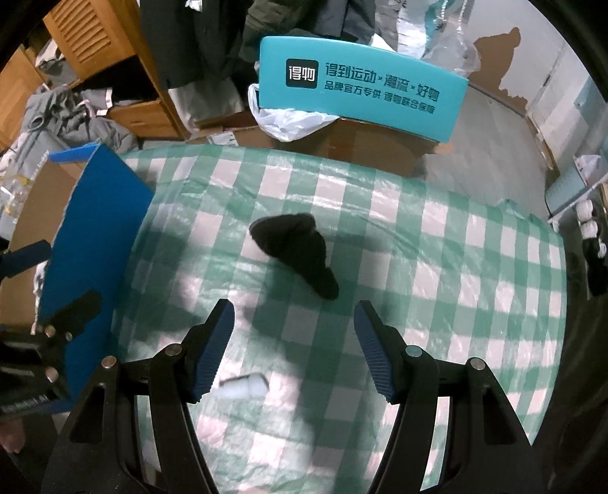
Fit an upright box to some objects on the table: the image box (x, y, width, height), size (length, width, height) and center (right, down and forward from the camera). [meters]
1. black sock: [249, 213, 90, 87]; [0.093, 0.048, 0.038]; [0.001, 0.004, 0.212] m

